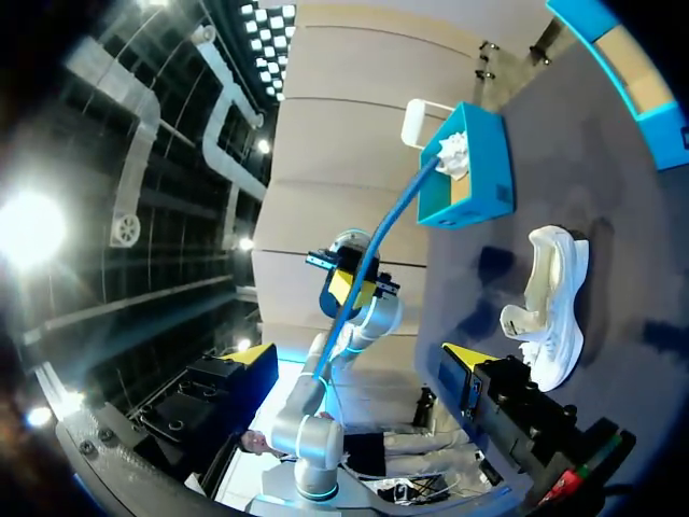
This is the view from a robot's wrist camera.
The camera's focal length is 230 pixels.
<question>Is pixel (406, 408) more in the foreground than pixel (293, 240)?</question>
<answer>No</answer>
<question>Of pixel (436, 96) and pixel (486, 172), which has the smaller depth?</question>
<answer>Pixel (486, 172)</answer>
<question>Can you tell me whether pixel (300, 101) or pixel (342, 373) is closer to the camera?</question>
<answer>Pixel (300, 101)</answer>
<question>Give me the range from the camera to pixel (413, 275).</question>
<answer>1.82 m</answer>
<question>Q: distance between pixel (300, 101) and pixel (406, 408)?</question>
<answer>3.37 m</answer>
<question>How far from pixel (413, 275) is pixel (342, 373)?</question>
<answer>1.18 m</answer>
